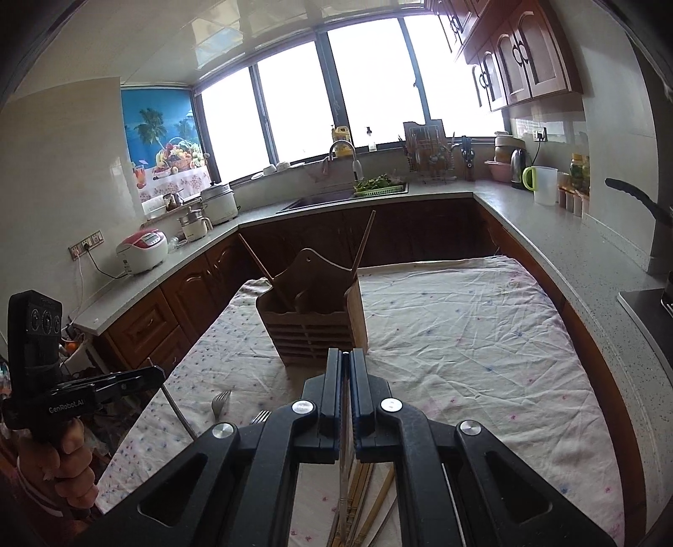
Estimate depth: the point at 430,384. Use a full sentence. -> The picture puts the point at 430,384 at a depth of 0.35 m.
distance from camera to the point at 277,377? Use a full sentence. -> The z-distance from the camera to the point at 277,377 is 0.42 m.
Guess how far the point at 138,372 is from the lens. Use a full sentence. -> The picture puts the point at 138,372 at a depth of 0.16 m.
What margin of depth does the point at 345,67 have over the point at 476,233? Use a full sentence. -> Taking the point at 476,233 as the reference, the point at 345,67 is farther away by 0.31 m.
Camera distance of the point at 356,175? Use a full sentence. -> The picture puts the point at 356,175 at a depth of 1.66 m.
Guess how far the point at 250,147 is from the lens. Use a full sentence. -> The picture puts the point at 250,147 at a depth of 2.05 m.
